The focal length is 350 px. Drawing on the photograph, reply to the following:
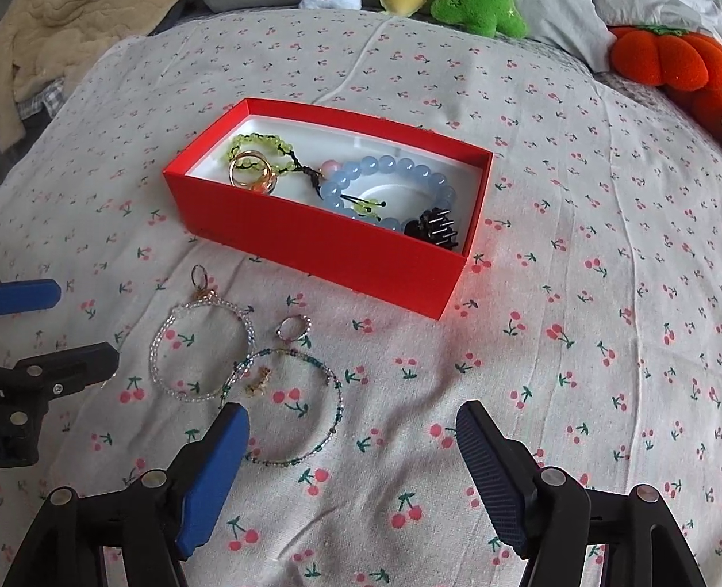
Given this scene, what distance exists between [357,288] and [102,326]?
0.16 m

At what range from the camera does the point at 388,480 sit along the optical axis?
0.471 feet

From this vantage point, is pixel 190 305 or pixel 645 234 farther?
pixel 645 234

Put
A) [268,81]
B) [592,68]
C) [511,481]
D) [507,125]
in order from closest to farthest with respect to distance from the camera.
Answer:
[511,481], [507,125], [268,81], [592,68]

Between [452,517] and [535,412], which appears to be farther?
[535,412]

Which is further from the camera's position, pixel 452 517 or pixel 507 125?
pixel 507 125

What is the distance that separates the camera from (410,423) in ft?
0.52

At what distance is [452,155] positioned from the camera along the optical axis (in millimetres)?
205

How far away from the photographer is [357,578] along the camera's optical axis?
113 mm

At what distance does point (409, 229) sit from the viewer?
0.17 metres

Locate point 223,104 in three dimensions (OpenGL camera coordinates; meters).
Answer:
(-0.139, 0.196, -0.308)

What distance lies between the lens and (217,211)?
0.19 m

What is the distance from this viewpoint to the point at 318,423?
159mm

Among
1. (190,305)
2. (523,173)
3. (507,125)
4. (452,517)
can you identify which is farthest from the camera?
(507,125)

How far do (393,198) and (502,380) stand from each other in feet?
0.38

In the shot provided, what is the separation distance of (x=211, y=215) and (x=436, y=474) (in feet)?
0.61

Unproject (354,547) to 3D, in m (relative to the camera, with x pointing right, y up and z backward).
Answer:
(-0.002, -0.108, -0.123)

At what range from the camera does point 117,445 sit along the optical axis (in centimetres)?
14.1

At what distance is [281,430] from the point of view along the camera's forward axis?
156mm

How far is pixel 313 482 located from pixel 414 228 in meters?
0.13

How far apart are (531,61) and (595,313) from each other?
34.2 cm

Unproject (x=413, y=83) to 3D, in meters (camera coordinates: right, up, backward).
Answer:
(0.056, 0.223, -0.326)

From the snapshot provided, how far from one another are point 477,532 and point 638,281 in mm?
209
